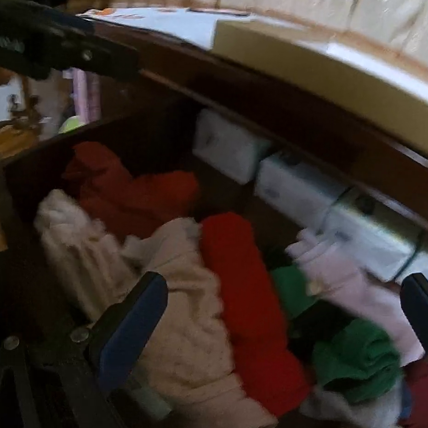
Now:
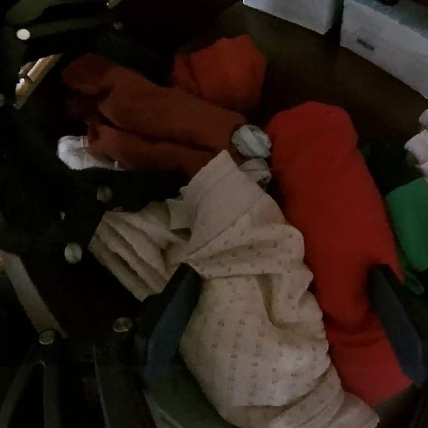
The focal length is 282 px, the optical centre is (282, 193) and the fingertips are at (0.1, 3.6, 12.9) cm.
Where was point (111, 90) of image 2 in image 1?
[105, 170]
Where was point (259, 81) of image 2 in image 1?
[194, 204]
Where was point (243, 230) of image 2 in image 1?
[182, 263]
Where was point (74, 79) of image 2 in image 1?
[81, 154]
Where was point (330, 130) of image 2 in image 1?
[238, 232]
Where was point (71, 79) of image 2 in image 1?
[79, 153]
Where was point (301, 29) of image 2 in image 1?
[229, 179]
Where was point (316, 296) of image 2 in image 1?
[224, 320]
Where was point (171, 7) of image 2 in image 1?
[147, 138]
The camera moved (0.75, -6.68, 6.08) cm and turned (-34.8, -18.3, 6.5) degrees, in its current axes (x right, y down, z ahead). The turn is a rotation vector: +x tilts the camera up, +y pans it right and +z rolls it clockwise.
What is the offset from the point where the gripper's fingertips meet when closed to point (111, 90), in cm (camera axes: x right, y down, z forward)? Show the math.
Same point in image 1: (105, 170)
Lens distortion: too large to triangulate
Depth ~ 12.8 cm
Right of the camera ~ -9.5 cm
Down from the camera ~ -5.8 cm
Offset = (right, down, depth) - fingertips = (-9.5, -5.8, 12.8) - (0.1, 3.6, 12.9) = (-9.6, -9.4, -0.1) cm
Between the fingers? no
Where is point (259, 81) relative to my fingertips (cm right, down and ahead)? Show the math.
Same point in image 1: (194, 204)
Lens distortion: too large to triangulate
Depth ~ 17.8 cm
Right of the camera ~ -1.6 cm
Down from the camera ~ -7.5 cm
Offset = (right, down, depth) - fingertips = (-1.6, -7.5, 17.8) - (0.1, 3.6, 12.9) = (-1.7, -11.1, 4.9) cm
Between the fingers? no
